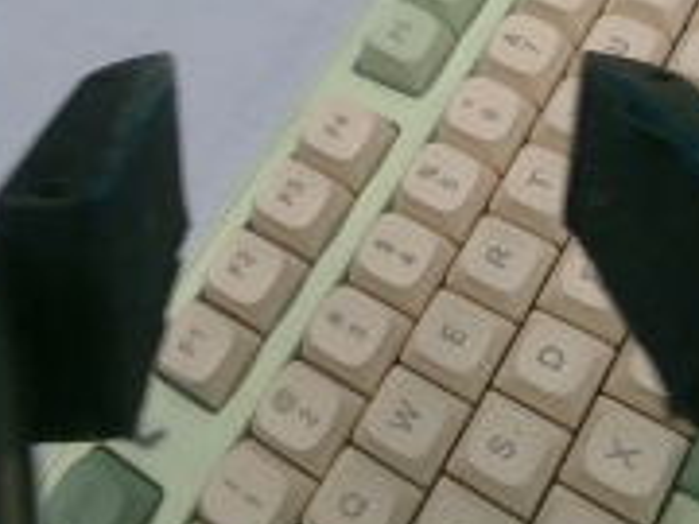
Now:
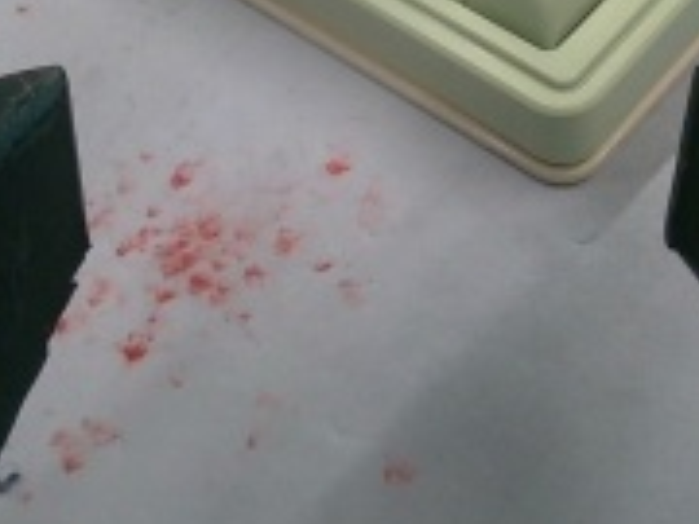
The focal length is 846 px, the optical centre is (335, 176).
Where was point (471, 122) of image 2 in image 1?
out of view
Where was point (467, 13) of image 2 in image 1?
out of view
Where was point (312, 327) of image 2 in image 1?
out of view
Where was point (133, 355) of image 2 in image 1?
out of view
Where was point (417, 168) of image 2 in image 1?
out of view
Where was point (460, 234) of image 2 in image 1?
out of view
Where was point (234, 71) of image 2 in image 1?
out of view
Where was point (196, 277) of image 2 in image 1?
out of view
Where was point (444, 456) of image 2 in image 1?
out of view
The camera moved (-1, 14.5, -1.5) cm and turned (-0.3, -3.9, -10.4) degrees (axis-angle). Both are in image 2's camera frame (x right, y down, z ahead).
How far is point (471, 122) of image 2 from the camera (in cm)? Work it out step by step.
Match in image 1: out of view, so can't triangulate
Depth by eye ~ 15.2 cm
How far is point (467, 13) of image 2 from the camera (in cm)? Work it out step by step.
Match in image 1: out of view, so can't triangulate
Depth by eye ~ 14.4 cm
